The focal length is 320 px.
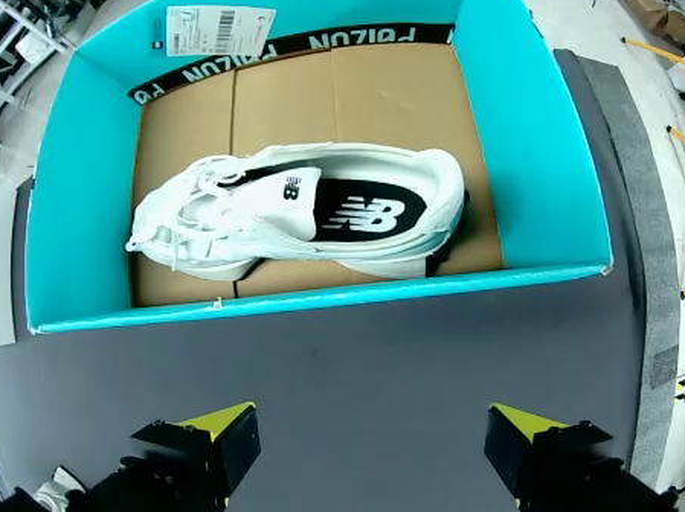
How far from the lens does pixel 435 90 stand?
29.8 centimetres

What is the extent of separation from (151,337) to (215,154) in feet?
0.69

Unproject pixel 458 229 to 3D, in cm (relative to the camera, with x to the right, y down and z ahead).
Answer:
(10.5, -2.6, 27.9)

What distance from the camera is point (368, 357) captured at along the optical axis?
28.0cm

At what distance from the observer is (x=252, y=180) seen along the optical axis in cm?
21.6

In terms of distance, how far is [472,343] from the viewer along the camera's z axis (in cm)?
27.0

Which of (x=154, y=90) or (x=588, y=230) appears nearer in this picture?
(x=588, y=230)

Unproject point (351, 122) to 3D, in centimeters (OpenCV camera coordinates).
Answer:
(0.7, -13.5, 30.4)

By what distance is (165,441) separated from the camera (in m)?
0.06

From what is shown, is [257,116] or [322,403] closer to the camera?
[322,403]

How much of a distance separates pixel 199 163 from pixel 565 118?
0.25 meters

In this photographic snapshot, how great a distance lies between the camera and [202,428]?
0.08 m

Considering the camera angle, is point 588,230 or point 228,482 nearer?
point 228,482

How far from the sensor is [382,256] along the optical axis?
0.21 metres

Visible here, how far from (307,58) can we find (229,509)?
0.53 metres

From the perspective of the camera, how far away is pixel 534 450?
0.194 feet

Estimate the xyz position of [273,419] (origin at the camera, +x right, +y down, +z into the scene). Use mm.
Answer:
(-71, 160, 283)

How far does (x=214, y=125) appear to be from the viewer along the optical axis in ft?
1.05

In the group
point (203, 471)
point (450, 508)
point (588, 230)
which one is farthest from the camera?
point (450, 508)

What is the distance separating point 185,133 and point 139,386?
0.30 meters

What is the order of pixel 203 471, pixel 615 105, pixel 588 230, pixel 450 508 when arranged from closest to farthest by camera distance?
pixel 203 471, pixel 588 230, pixel 450 508, pixel 615 105

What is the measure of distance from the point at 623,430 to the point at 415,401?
28.3cm

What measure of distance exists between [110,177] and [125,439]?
32.6cm
